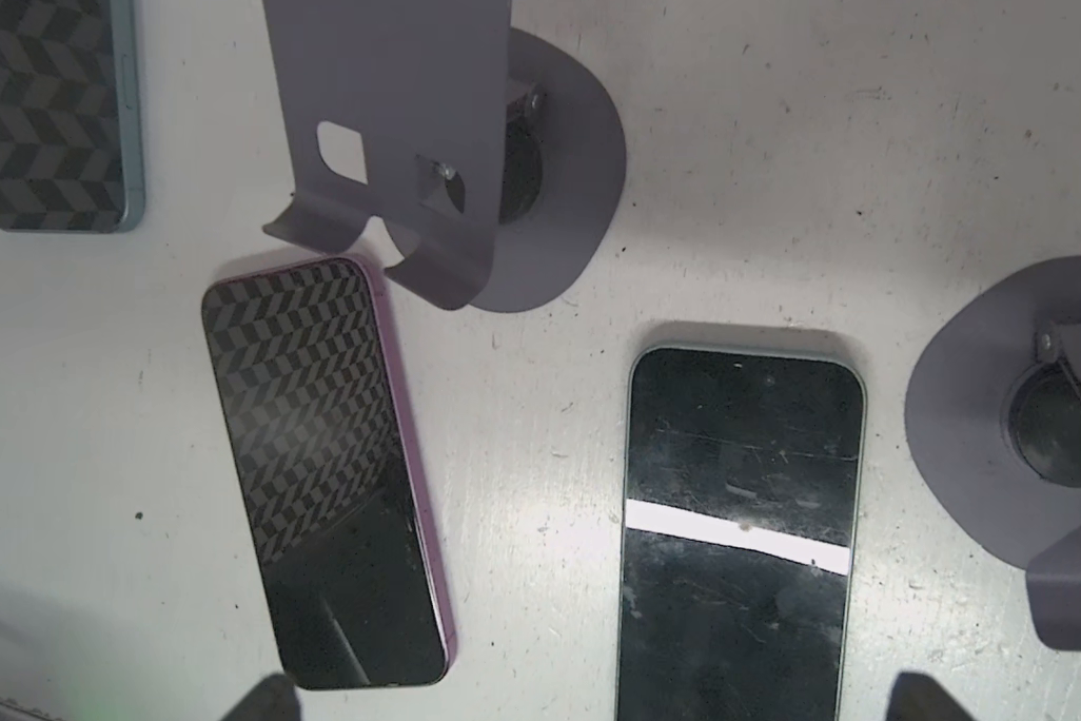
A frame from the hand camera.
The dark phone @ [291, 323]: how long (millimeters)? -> approximately 146 mm
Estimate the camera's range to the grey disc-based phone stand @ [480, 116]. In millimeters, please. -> approximately 156 mm
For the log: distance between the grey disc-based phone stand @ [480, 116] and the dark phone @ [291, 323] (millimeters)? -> approximately 132 mm
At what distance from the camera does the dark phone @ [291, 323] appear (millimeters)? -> approximately 254 mm
